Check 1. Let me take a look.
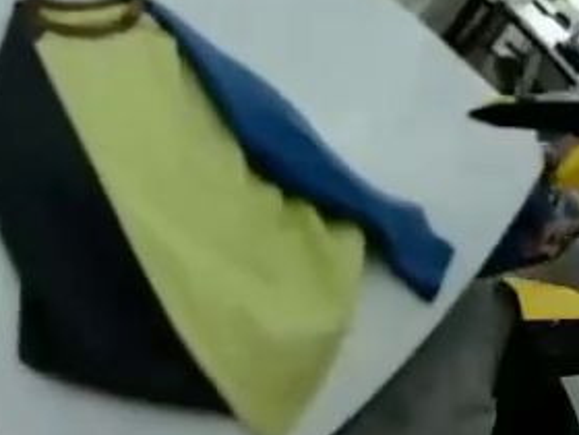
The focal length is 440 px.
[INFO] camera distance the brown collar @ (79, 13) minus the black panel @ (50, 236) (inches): 5.6
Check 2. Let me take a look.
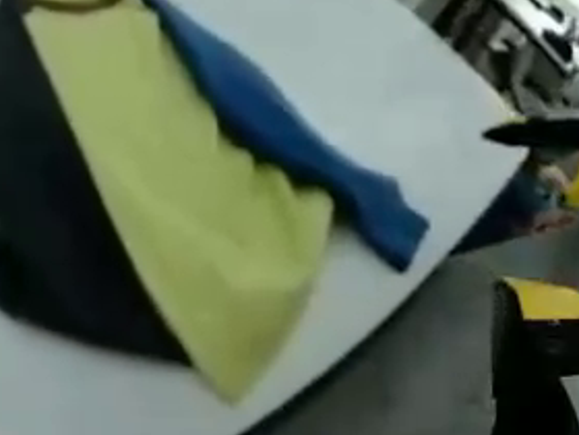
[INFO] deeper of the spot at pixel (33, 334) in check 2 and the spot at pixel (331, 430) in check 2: spot at pixel (331, 430) in check 2
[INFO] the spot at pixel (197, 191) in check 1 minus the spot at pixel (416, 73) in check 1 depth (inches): -13.2
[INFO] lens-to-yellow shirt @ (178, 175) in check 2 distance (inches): 12.7
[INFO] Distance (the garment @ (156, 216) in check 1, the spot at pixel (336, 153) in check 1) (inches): 8.5
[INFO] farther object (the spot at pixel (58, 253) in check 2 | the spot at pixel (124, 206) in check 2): spot at pixel (124, 206) in check 2
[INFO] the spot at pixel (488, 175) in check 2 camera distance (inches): 22.5
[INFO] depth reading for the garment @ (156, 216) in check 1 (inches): 11.4
